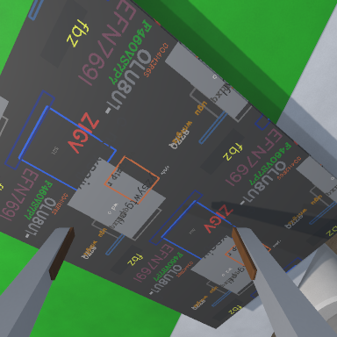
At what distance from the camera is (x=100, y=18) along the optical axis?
0.115 meters

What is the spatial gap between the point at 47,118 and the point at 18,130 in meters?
0.019

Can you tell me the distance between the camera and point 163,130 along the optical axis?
14.2 cm

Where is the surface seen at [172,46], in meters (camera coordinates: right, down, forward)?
(0.002, -0.064, 0.124)

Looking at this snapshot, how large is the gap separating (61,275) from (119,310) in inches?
3.00

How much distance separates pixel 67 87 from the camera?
0.127m

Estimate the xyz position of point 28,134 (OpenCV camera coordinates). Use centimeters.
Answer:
(-8.3, -2.0, 13.5)

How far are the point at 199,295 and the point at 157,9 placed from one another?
22.0 centimetres

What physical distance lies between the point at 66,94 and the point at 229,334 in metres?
0.320

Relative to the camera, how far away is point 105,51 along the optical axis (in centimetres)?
12.1

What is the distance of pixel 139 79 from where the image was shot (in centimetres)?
12.9

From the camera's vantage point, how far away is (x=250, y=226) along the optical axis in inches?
7.06

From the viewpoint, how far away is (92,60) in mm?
123

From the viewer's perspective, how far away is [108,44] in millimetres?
120

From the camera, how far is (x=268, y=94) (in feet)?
0.562

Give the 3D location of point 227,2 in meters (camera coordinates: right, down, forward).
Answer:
(0.036, -0.101, 0.145)
